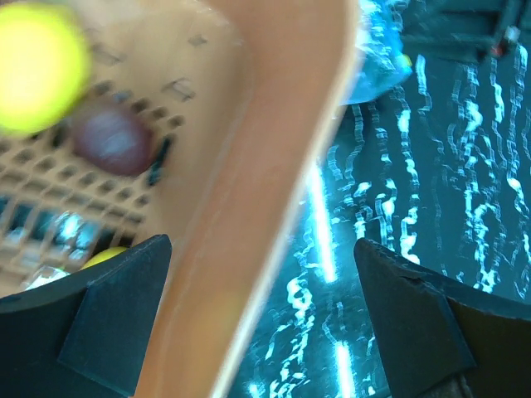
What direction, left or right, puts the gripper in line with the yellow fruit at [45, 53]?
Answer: Left
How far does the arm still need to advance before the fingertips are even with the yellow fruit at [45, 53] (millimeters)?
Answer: 116 millimeters
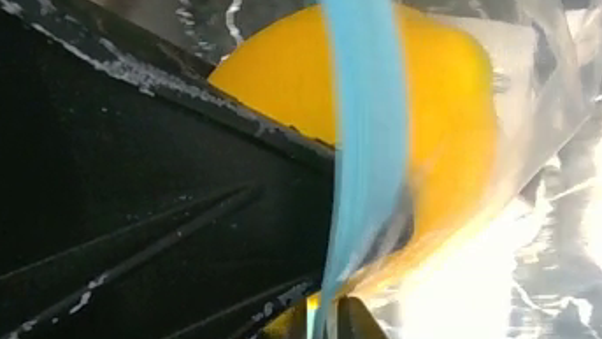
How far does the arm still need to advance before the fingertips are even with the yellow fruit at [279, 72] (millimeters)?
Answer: 27 millimeters
